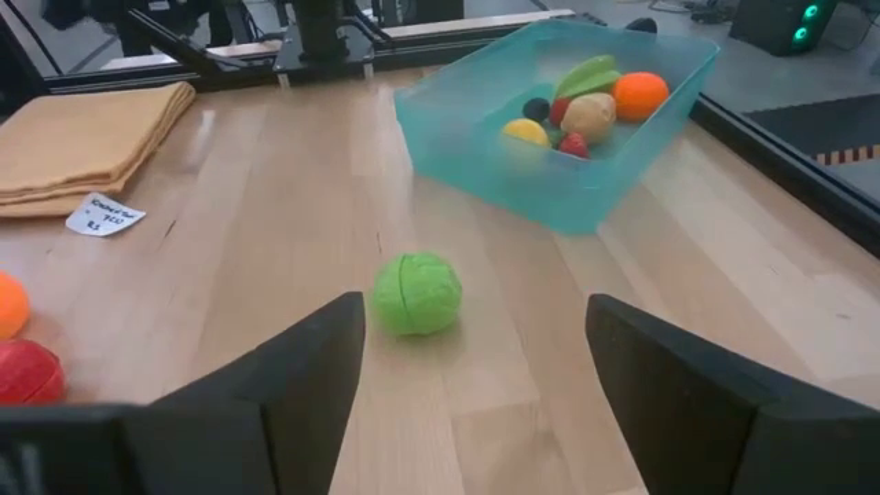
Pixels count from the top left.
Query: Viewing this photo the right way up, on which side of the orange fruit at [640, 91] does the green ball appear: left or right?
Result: Left
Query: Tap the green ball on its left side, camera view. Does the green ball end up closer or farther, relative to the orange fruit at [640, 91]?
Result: Closer
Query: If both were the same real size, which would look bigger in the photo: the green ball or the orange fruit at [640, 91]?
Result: The green ball
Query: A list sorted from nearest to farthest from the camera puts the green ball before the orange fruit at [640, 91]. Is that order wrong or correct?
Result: Correct
